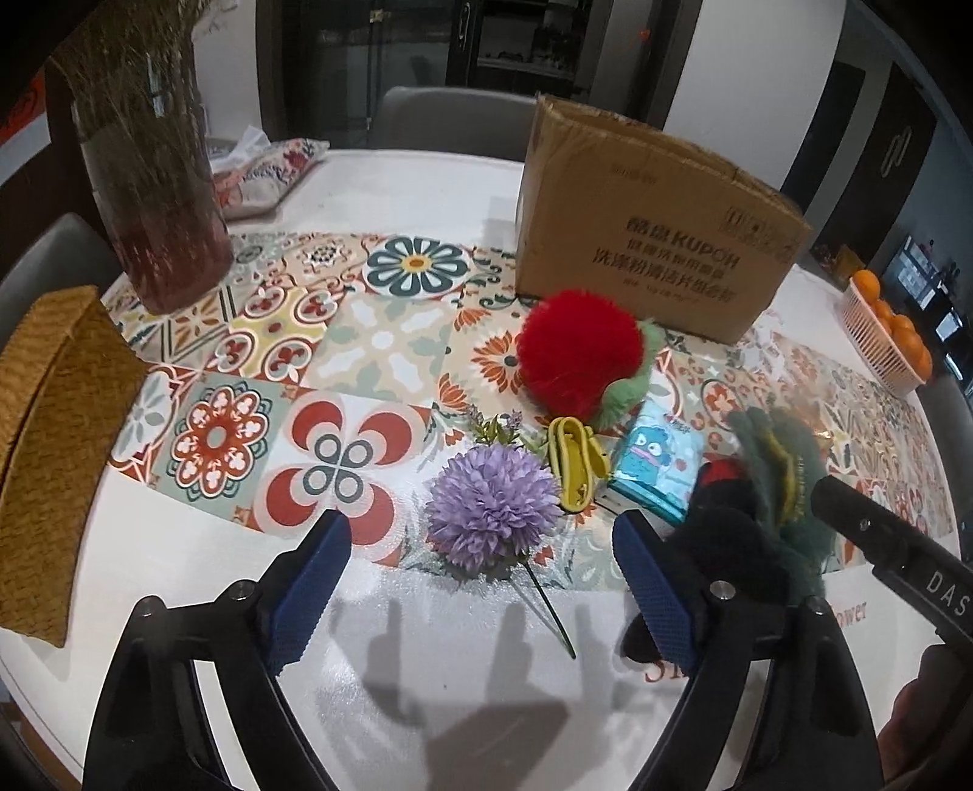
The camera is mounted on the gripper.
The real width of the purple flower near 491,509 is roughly six centimetres.
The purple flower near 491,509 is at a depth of fifteen centimetres.
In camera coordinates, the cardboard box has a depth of twenty-two centimetres.
